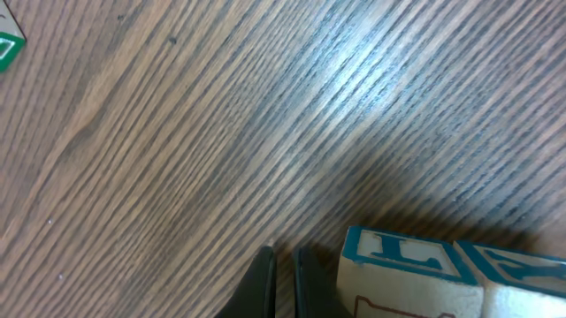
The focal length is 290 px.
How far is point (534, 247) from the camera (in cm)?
7.9
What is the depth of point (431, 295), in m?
0.062
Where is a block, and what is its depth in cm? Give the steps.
Location: (405, 276)
Edge pixels: (338, 272), (471, 272)
Apparent span = 471 − 338 = 133 px
True span ≈ 3.1 cm
Depth = focal length × true span ÷ apparent span = 290 × 3.1 ÷ 133 = 6.8 cm
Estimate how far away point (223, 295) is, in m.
0.111
